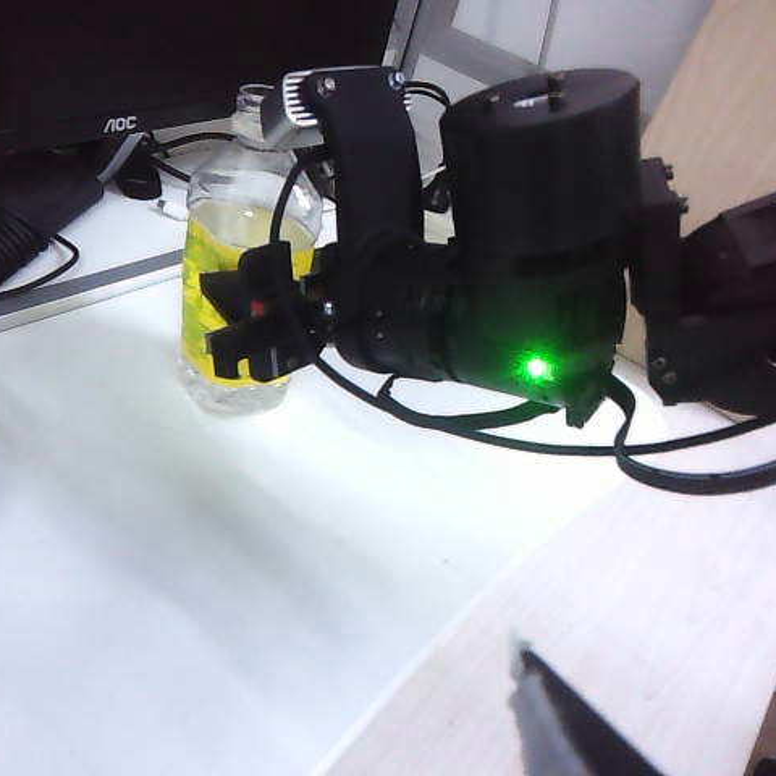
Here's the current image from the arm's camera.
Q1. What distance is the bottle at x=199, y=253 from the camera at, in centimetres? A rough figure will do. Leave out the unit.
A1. 35

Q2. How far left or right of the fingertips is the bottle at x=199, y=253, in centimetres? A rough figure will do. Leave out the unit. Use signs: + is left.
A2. +4

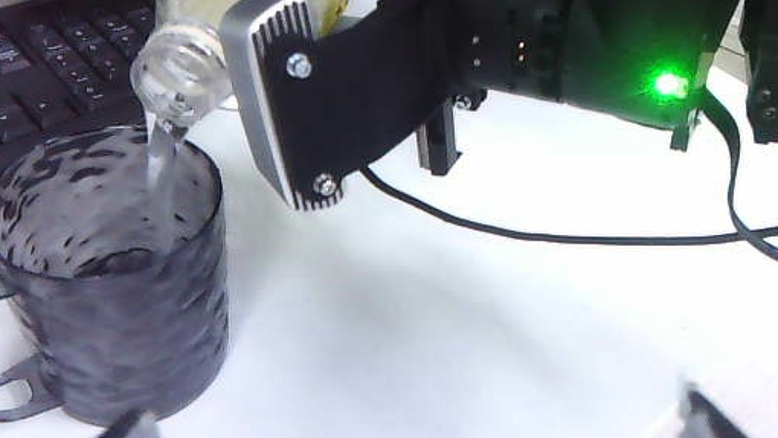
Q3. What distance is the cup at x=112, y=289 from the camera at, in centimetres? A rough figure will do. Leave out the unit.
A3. 23

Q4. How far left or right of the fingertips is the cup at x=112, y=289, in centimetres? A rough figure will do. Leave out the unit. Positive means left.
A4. +11

